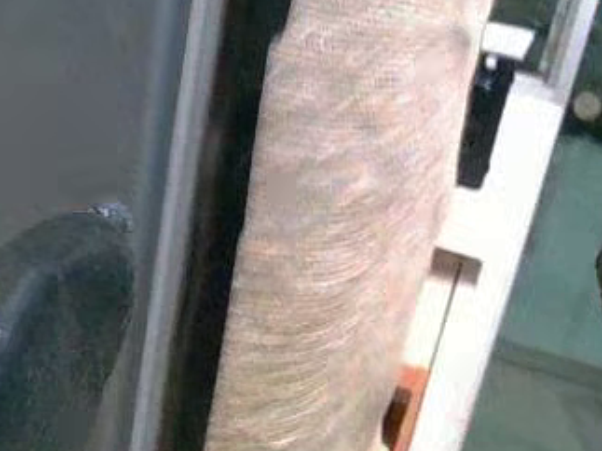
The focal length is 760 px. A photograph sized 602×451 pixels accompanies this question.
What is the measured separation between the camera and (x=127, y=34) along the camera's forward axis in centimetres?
12.2

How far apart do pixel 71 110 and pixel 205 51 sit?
0.026m

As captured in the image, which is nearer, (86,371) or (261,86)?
(86,371)

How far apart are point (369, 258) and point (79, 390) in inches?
3.06

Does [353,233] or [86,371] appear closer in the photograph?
[86,371]

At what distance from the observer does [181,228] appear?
0.139 meters

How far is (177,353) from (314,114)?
0.054m

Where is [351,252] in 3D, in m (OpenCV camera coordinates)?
(0.010, 0.005, 0.148)

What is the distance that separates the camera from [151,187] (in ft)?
0.426

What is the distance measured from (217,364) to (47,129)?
59 mm

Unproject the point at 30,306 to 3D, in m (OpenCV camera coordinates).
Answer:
(-0.025, 0.007, 0.071)

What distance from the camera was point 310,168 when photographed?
0.139 m

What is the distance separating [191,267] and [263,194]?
2.0 centimetres

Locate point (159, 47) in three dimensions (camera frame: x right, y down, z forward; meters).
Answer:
(-0.023, -0.029, 0.121)

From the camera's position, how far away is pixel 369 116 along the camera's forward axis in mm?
136

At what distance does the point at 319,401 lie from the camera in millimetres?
165

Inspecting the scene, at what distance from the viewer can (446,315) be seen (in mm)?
723

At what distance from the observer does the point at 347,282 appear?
151 millimetres

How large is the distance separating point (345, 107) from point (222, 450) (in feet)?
0.254

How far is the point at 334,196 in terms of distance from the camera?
0.142m
